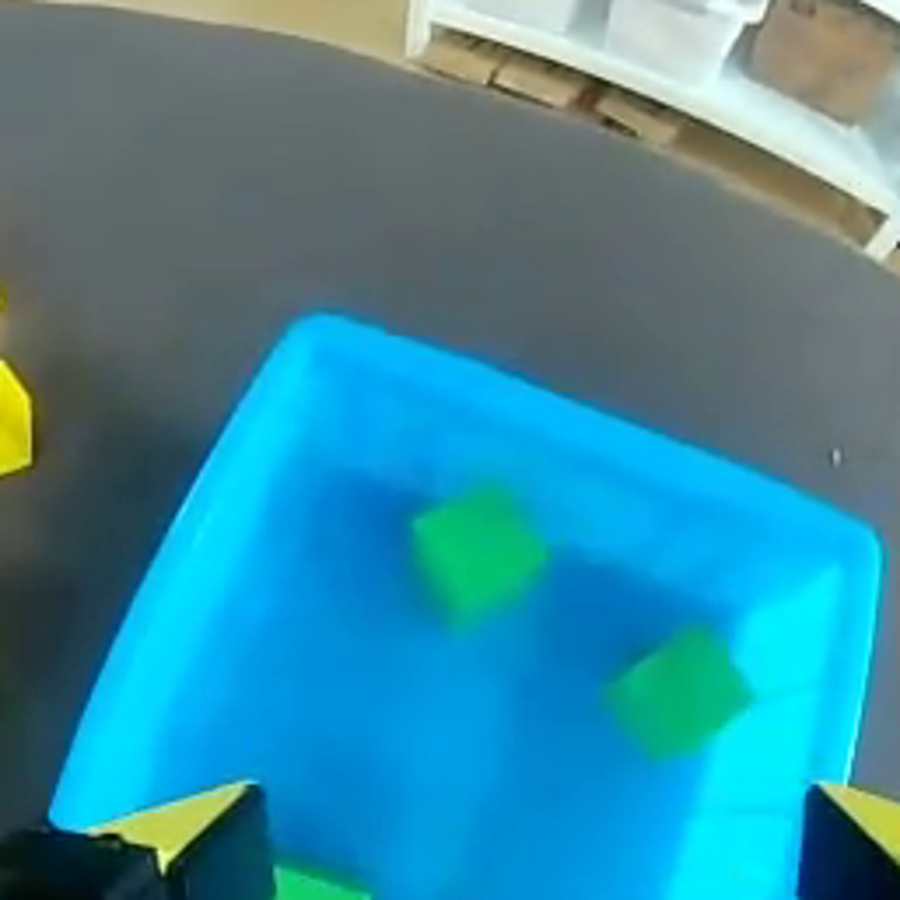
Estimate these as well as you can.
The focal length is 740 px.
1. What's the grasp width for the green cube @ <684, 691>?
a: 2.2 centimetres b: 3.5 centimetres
b
